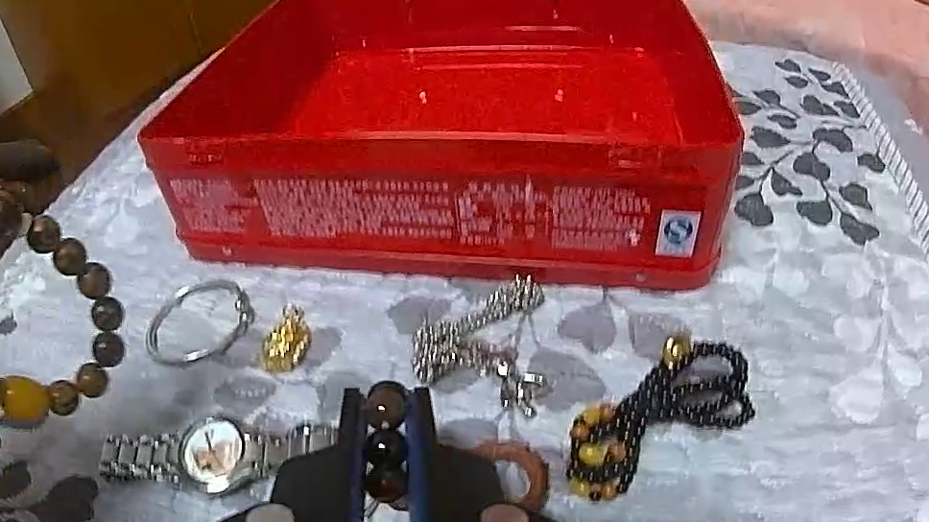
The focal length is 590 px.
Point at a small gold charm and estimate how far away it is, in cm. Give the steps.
Pixel: (284, 347)
Opposite edges: (269, 371), (303, 317)
Span in the image = √((303 - 269)² + (371 - 317)²) = 64 px
True span ≈ 2.6 cm
Depth = focal length · true span / span in the image = 590 · 2.6 / 64 = 24.0 cm
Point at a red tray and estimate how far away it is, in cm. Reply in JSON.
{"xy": [481, 118], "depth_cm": 33.1}
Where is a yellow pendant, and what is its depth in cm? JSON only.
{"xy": [23, 395], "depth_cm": 13.8}
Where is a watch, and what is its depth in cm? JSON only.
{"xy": [220, 456], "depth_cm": 18.8}
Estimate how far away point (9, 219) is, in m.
0.139
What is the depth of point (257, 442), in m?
0.192
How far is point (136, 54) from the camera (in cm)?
148.6
